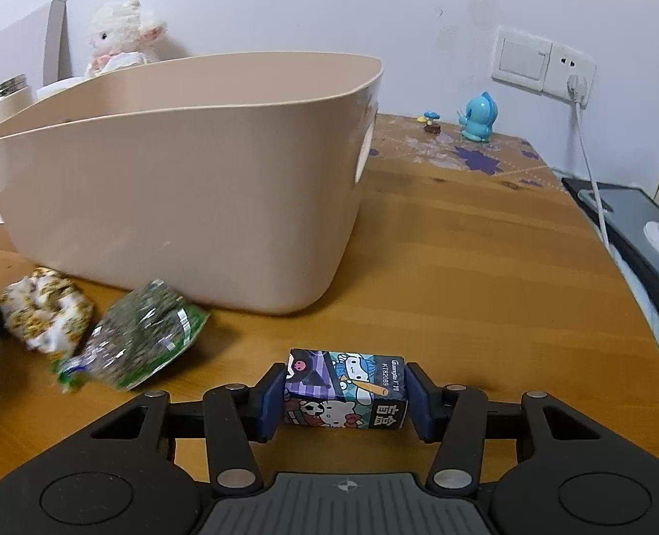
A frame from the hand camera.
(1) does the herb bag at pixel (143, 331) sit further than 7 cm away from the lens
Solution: yes
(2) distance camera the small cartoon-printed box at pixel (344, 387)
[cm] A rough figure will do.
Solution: 13 cm
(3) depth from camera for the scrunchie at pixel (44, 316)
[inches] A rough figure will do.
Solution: 7 in
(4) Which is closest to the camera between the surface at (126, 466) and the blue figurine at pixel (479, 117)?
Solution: the surface at (126, 466)
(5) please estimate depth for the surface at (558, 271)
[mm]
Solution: 243 mm
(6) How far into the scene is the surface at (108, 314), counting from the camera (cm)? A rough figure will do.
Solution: 17 cm
